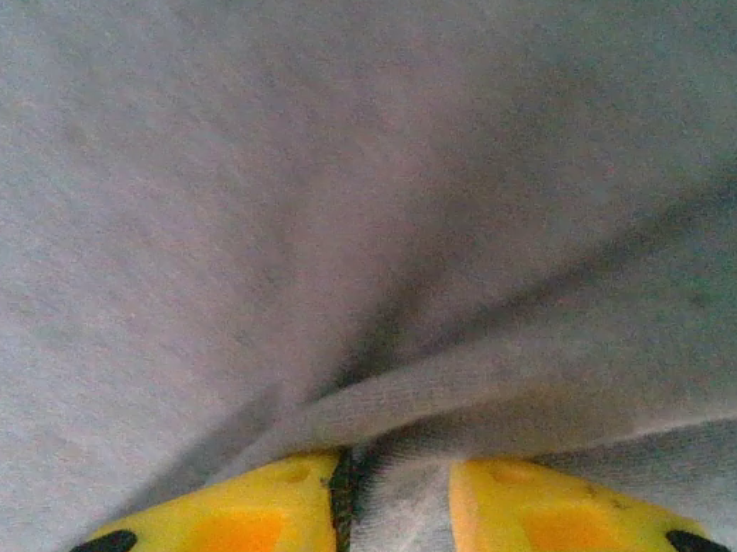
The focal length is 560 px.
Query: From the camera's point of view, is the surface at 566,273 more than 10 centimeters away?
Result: No.
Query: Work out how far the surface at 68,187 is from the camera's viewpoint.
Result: Estimated at 8.8 centimeters.
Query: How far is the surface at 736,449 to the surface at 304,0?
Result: It comes to 8.9 centimeters.
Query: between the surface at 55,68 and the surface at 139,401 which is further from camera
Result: The surface at 139,401, I'd say.
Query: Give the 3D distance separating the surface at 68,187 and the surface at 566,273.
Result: Around 7.6 centimeters, point to point.
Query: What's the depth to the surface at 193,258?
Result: 8.8 centimeters.
